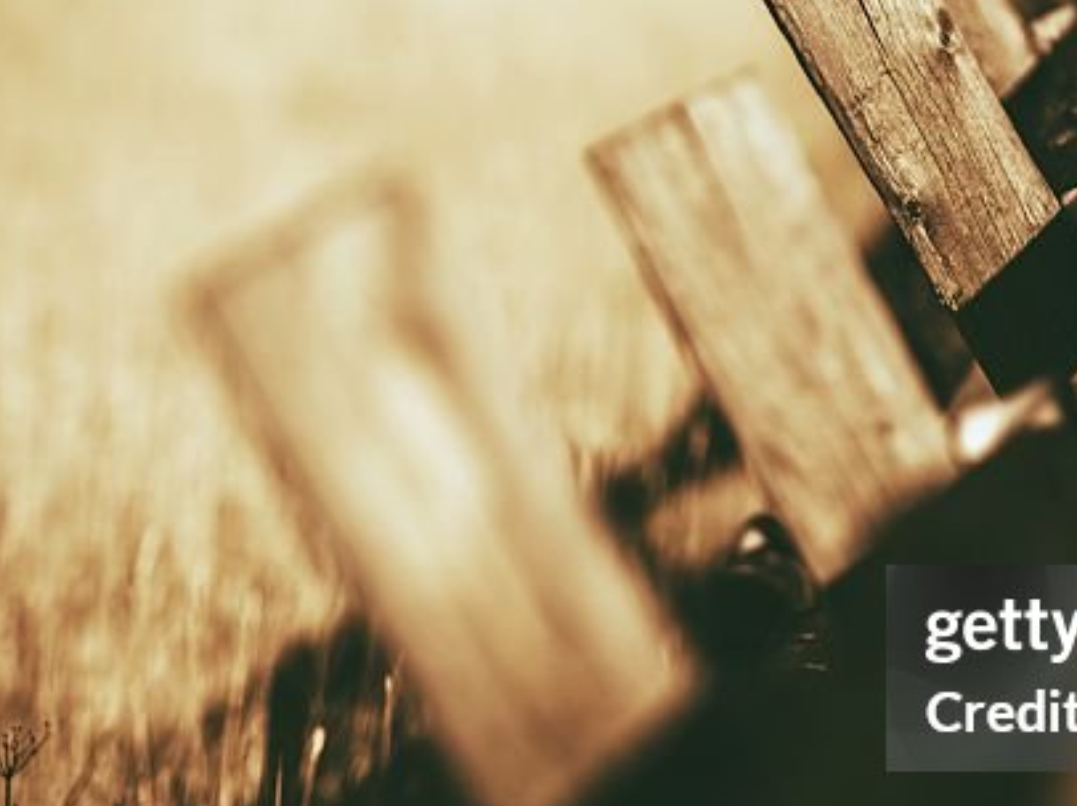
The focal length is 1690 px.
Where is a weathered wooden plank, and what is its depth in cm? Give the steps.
Position in the image: (444, 505)
Edge pixels: (282, 229), (598, 772)
Apparent size = sqrt((598 - 282)**2 + (772 - 229)**2) = 628 px
Actual size ~ 38.0 cm
Depth = focal length * actual size / apparent size = 1690 * 38.0 / 628 = 102.3 cm
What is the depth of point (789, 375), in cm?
139.6
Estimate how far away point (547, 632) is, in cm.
103.0
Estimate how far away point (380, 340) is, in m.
1.017
